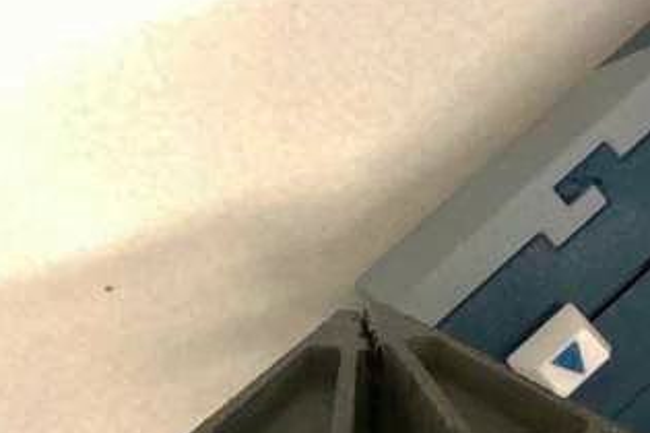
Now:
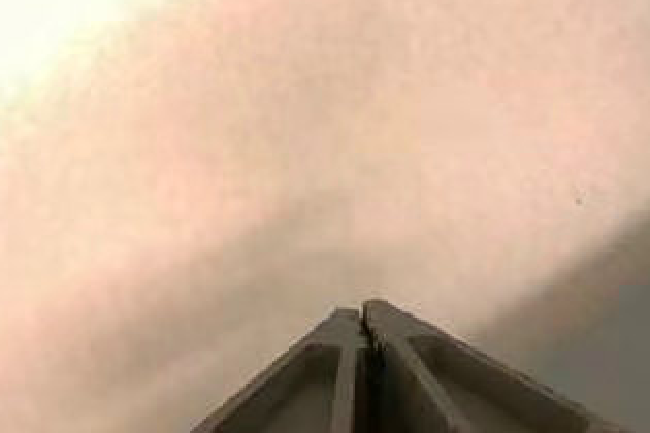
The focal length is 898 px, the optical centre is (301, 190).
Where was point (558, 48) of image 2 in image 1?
out of view
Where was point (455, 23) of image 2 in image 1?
out of view
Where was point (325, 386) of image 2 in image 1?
on the gripper
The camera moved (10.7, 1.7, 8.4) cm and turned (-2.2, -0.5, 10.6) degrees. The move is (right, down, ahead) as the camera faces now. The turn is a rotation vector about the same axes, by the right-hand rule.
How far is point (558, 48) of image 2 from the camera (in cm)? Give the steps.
Match in image 1: out of view, so can't triangulate
Depth ~ 20.8 cm
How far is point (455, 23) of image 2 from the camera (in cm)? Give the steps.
Match in image 1: out of view, so can't triangulate
Depth ~ 20.7 cm
